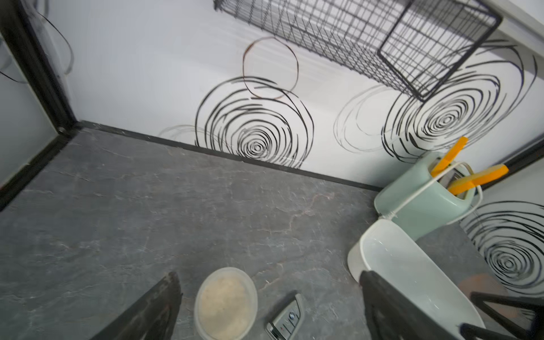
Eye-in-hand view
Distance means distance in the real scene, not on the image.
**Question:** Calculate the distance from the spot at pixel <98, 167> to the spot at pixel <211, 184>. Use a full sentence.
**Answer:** The vector from the spot at pixel <98, 167> to the spot at pixel <211, 184> has a length of 8.3 in.

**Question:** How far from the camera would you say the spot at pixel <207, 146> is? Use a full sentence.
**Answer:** Along the camera's viewing axis, the spot at pixel <207, 146> is 20.3 in out.

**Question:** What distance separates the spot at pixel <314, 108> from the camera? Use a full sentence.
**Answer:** Judging by eye, the spot at pixel <314, 108> is 18.3 in from the camera.

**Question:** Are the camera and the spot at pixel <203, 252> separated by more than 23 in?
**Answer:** No.

